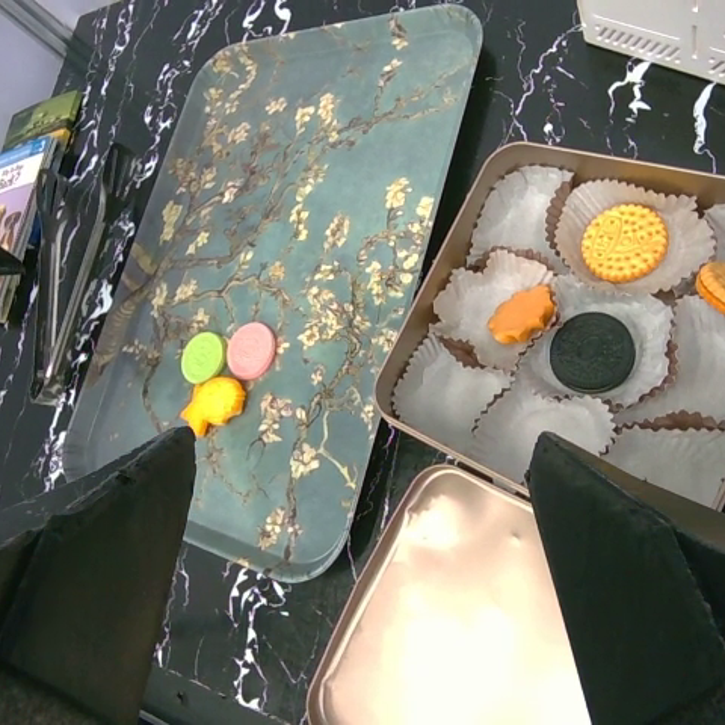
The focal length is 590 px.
**Question:** With the camera held level facing south, which way from centre lies the orange cookie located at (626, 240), east or west? Return JSON.
**Answer:** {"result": "west"}

**Question:** I want a half-size crop that excludes the orange cookie. Which half do I discard, left or right? Return JSON.
**Answer:** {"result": "right"}

**Question:** To spot the black disc near the end of an edge-to-edge sweep of the photo, should the sweep begin at the right or left edge? Return JSON.
**Answer:** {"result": "left"}

